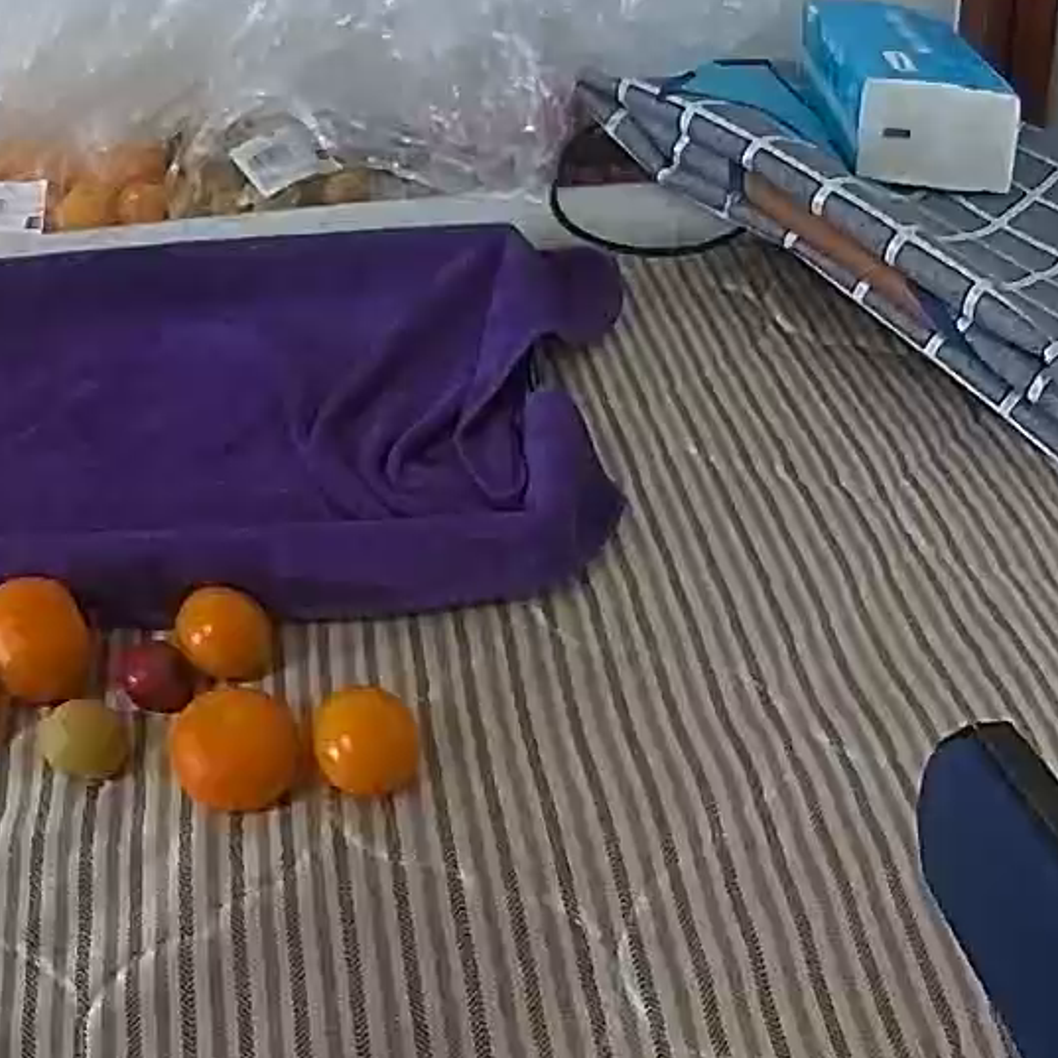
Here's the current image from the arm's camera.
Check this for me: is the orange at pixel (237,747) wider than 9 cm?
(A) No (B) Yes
A
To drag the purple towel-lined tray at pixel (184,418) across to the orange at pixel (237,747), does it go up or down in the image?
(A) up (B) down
B
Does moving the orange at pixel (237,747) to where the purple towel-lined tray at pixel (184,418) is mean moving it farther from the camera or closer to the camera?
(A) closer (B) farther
B
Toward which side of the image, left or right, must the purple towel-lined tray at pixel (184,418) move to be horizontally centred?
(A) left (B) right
B
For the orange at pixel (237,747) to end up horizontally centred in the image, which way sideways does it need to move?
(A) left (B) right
B
